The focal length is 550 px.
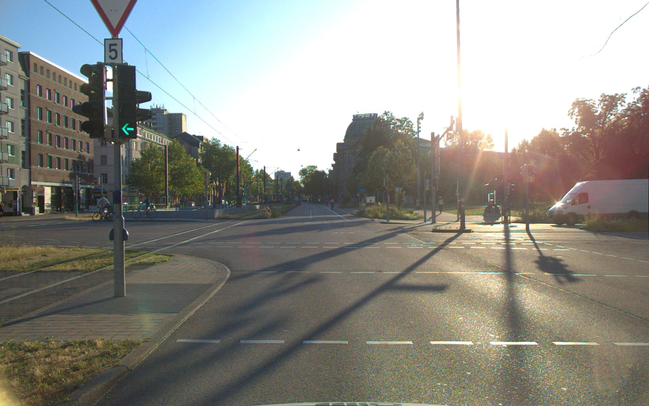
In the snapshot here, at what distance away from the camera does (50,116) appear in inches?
3107

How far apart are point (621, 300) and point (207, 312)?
6391 mm

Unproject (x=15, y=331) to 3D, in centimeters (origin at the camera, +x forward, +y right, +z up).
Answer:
(633, -365, -146)

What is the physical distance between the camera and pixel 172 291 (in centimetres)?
912

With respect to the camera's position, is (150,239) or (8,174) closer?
(150,239)

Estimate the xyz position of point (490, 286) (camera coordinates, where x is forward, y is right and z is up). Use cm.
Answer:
(996, 293, -151)

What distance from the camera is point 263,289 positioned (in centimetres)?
950

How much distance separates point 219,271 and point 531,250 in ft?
34.3

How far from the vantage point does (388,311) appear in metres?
7.60

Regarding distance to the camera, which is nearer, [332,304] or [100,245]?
[332,304]

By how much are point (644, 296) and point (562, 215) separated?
2748 centimetres

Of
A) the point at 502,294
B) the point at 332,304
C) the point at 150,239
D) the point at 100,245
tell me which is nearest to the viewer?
the point at 332,304

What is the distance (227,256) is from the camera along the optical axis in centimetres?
1493

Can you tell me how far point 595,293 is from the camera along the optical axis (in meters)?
9.29

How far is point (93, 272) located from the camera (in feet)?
39.6

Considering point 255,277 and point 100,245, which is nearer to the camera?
point 255,277

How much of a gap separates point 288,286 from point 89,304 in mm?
3287

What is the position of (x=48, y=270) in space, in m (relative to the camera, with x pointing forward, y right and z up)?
(12.29, -6.34, -1.52)

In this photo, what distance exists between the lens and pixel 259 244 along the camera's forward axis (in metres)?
19.2

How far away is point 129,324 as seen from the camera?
6690 millimetres

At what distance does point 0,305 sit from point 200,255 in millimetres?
7168

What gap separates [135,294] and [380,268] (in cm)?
571

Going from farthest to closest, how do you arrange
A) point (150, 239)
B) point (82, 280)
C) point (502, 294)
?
point (150, 239) → point (82, 280) → point (502, 294)
